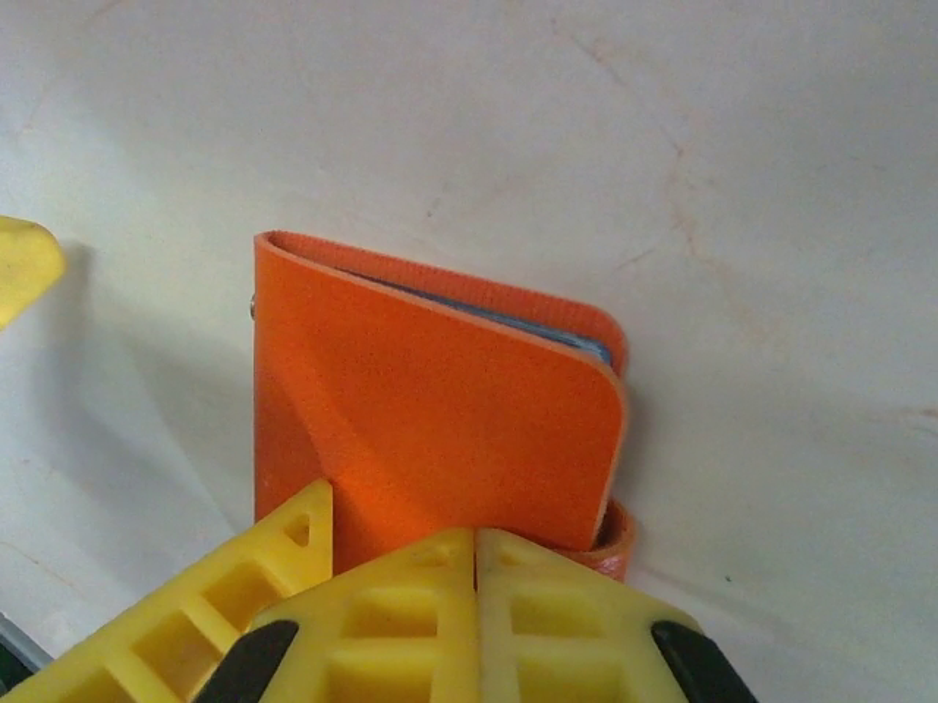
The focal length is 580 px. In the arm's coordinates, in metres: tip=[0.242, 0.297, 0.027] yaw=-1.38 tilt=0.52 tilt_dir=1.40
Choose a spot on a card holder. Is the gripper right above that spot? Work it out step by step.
Card holder: at (441, 396)
Spot straight below the gripper: (512, 512)
Offset right in the image ≈ -0.008 m
Offset up in the image ≈ 0.026 m
Image right, in the arm's axes = (cos(yaw), sin(yaw)) = (cos(-1.38), sin(-1.38)) = (0.190, -0.982)
Image up, in the arm's axes = (-sin(yaw), cos(yaw)) = (0.982, 0.190)
Move = offset right · image right + offset up · image up = -0.008 · (0.190, -0.982) + 0.026 · (0.982, 0.190) = (0.024, 0.013) m
New position = tip + move = (0.242, 0.297) + (0.024, 0.013) = (0.266, 0.310) m
Distance to move = √(0.024² + 0.013²) = 0.027 m
Lined up (within 0.02 m)? 0.027 ≥ 0.02, so no
